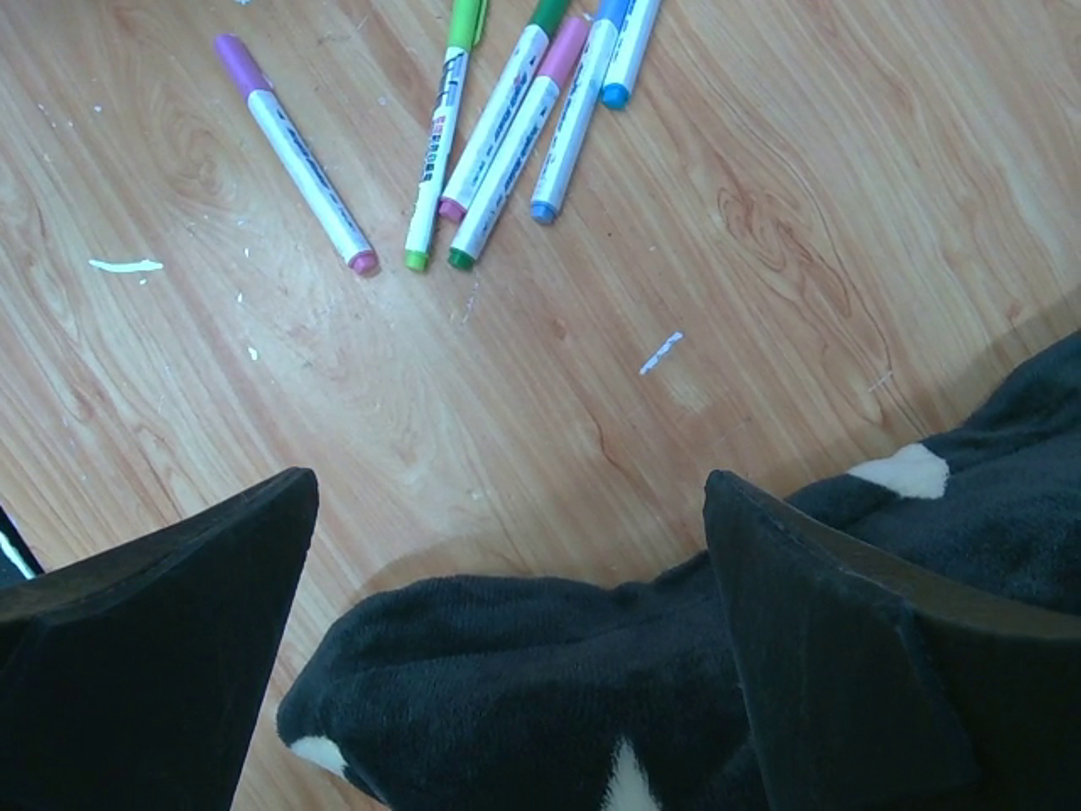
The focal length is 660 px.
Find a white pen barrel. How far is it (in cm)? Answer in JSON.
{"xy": [276, 125], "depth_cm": 29.1}
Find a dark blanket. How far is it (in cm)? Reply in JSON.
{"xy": [485, 693], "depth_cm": 21.0}
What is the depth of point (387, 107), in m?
0.300
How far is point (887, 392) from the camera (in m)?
0.303
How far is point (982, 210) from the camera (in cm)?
30.2
